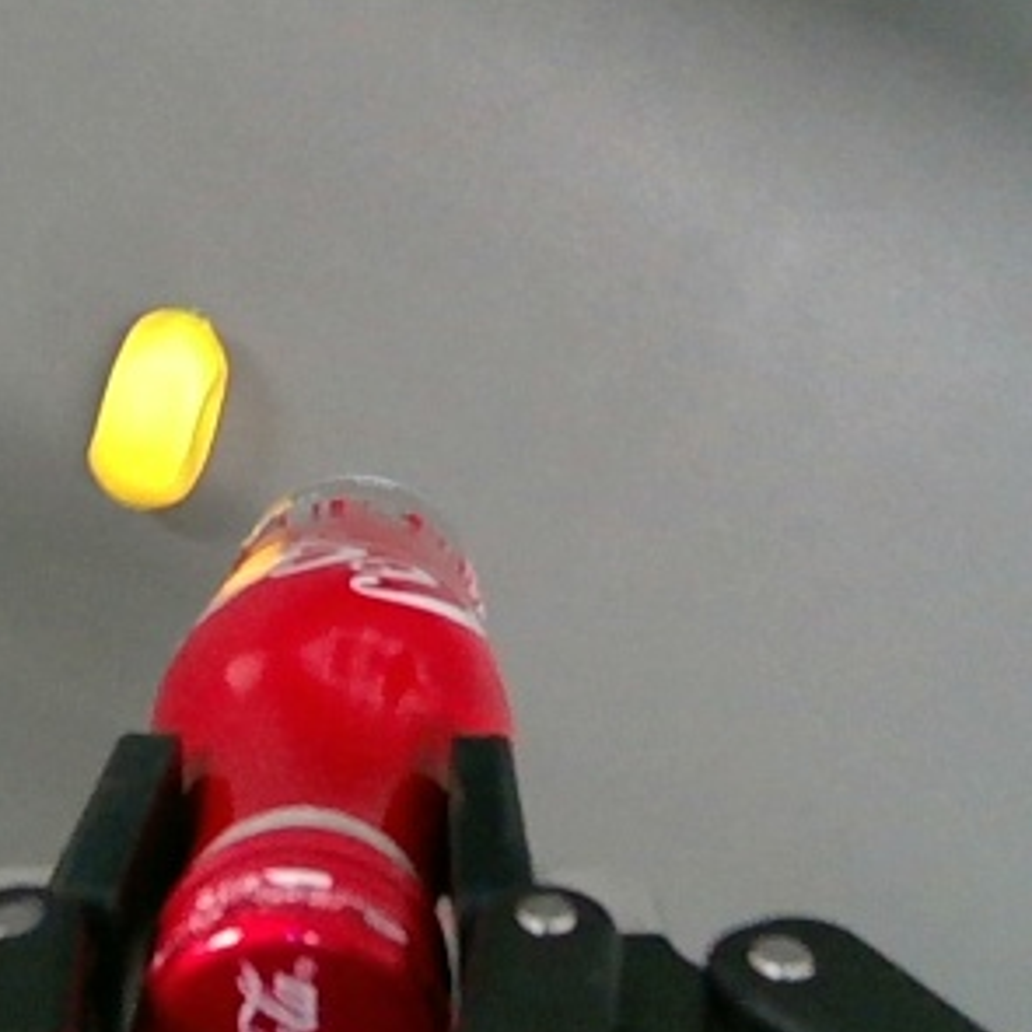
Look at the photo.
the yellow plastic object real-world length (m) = 0.079
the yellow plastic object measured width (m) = 0.046
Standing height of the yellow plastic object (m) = 0.047
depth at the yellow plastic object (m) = 0.528
